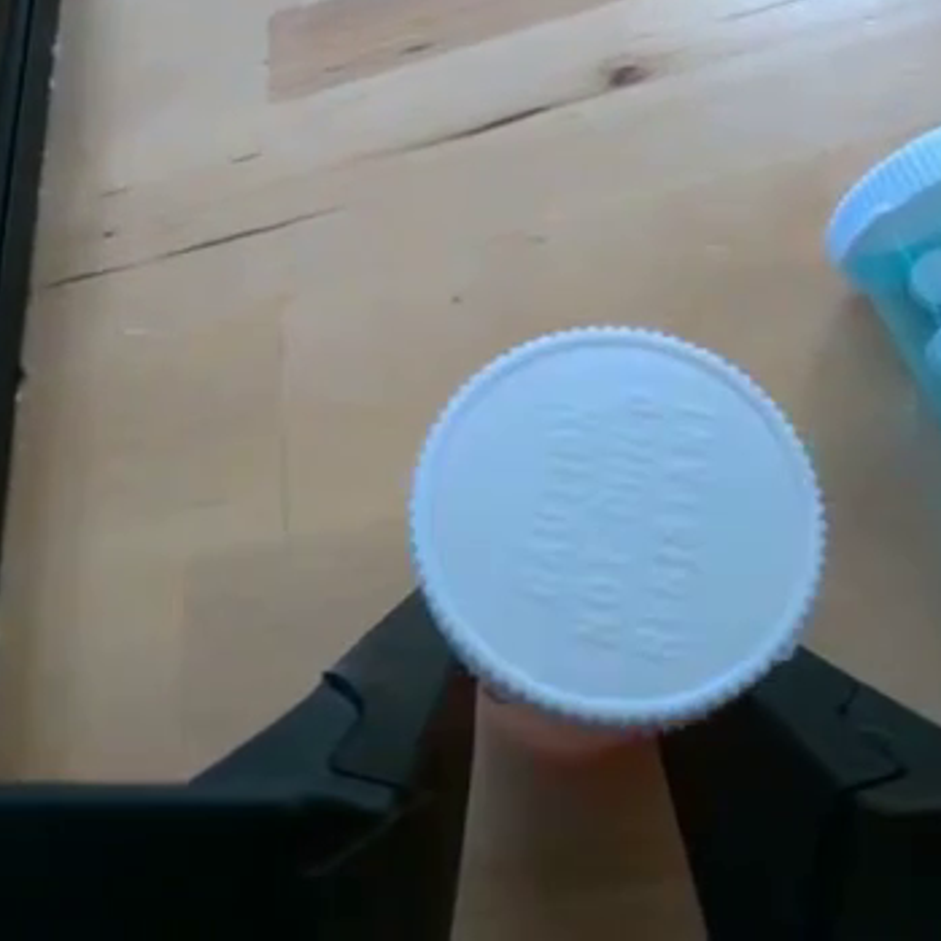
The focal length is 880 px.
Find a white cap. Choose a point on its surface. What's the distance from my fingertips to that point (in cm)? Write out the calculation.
Where the fingertips would meet: pixel (577, 616), depth ≈ 11.0 cm
White cap: pixel (618, 524), depth ≈ 6.8 cm
Forward = object depth - fingertip depth = 6.8 - 11.0 = -4.2 cm
Right of the fingertips ≈ -0.1 cm
Down from the fingertips ≈ -1.4 cm
Straight-line distance = √(forward² + right² + down²) = √((-4.2)² + (-0.1)² + (-1.4)²) = 4.4 cm
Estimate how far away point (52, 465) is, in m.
0.147
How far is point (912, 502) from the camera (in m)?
0.111
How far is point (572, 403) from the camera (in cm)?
7.1
